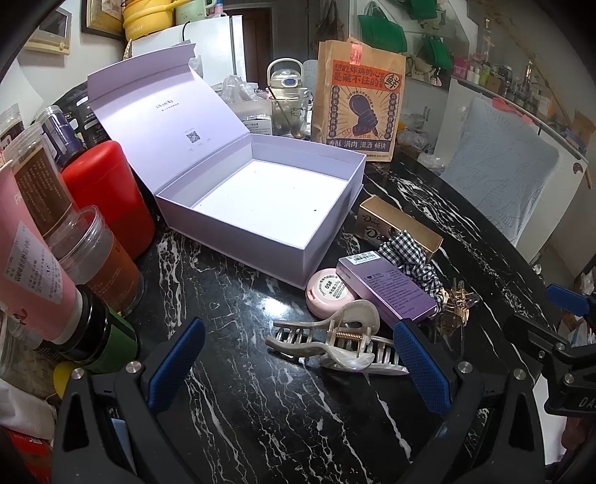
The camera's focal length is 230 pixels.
Can you tell how much farther the camera is from the gold Dove box at [400, 227] than from pixel [253, 353], in centimeters? Answer: Approximately 3.9 cm
What's nearer the camera in this picture, the printed paper bag at [360, 101] or the red canister at [108, 201]? Answer: The red canister
What's nearer the camera in this picture, the black marble table at [238, 402] or the gingham scrunchie at [414, 261]? Answer: The black marble table
what is distance of the purple carton at [387, 289] to the camera
Give it in centimeters. Answer: Approximately 18.0 cm
Could you estimate how far the pink round compact at [330, 294] is from the camera, in centimeters? Answer: Approximately 20.4 cm
Estimate how far from the lens pixel [270, 404] is. Give it in centimeters. Answer: Approximately 15.8 cm
